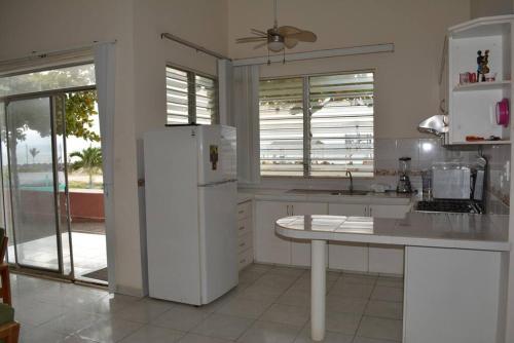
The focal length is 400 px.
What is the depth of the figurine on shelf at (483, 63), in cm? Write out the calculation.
Endpoints: (481, 50), (481, 81)
Actual size ≈ 19.2 cm
Apparent size = 81 − 50 = 31 px
Depth = focal length × actual size ÷ apparent size = 400 × 19.2 ÷ 31 = 247.7 cm
